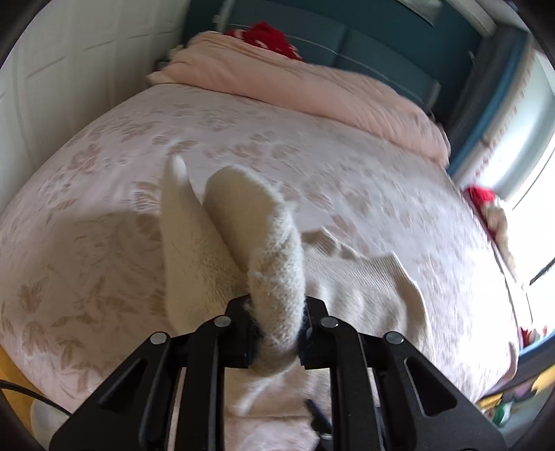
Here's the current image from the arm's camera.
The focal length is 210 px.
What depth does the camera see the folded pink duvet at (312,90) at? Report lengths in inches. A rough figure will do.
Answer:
29
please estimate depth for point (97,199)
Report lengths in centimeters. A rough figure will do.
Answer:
27
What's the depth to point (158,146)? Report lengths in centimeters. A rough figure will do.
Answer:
40
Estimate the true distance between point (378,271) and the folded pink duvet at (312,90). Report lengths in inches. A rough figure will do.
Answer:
30
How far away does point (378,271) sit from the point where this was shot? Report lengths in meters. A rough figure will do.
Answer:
0.33
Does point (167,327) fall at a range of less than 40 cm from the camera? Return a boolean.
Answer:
true
